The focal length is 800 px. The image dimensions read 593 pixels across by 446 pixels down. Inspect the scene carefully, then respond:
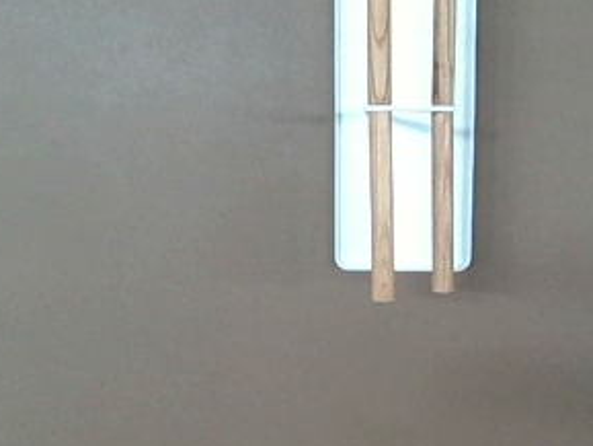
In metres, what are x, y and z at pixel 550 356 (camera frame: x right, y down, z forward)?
(0.201, 0.105, 0.606)

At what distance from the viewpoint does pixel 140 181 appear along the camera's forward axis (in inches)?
25.12

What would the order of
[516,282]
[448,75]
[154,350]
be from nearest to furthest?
[448,75]
[516,282]
[154,350]

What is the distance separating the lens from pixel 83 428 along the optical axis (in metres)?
0.663

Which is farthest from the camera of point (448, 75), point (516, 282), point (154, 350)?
point (154, 350)

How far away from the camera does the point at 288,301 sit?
63.1 cm

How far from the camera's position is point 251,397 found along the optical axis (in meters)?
0.642

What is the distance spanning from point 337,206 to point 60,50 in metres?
0.244

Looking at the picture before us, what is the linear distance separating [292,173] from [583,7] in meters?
0.251

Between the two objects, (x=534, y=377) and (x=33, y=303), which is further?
(x=33, y=303)

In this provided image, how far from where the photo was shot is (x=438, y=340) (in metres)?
0.617

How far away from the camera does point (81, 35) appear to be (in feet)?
2.079

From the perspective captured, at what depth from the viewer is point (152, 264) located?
2.109ft

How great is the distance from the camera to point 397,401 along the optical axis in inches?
24.65

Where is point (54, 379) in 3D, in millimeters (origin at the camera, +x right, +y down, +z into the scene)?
(-196, 128, 662)

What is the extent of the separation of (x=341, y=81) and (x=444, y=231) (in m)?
0.157

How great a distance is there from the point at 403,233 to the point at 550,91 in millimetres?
155

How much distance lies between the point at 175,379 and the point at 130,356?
0.134 feet

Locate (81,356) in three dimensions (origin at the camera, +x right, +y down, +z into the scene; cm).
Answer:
(-17.3, 10.9, 65.8)

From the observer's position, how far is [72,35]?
634mm

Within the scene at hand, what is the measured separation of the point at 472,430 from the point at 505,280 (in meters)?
0.124

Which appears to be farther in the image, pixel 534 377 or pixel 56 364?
pixel 56 364
